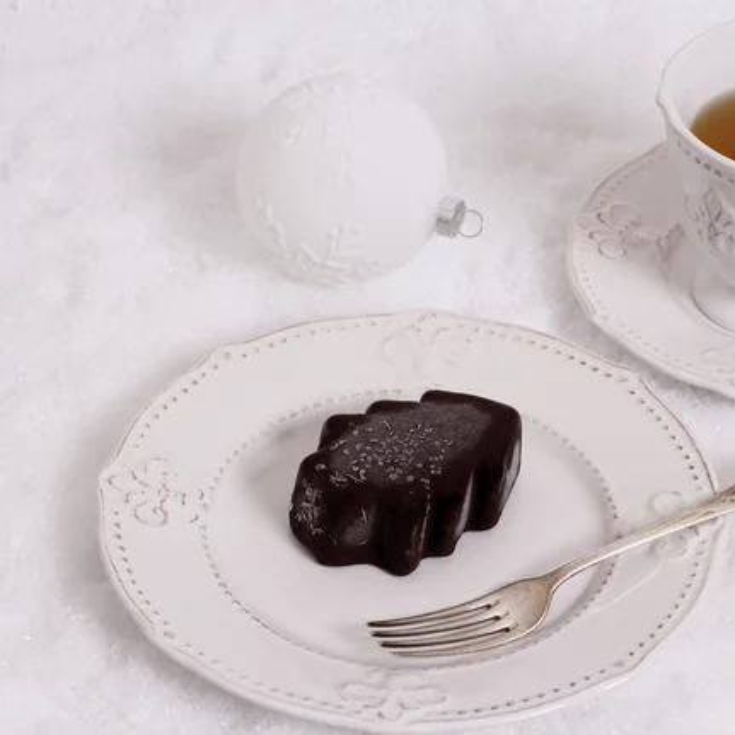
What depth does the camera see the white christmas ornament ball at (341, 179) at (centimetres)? 84.7
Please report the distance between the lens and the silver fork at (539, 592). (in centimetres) 75.3
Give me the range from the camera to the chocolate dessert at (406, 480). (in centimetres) 76.4
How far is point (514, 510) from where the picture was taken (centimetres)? 79.0
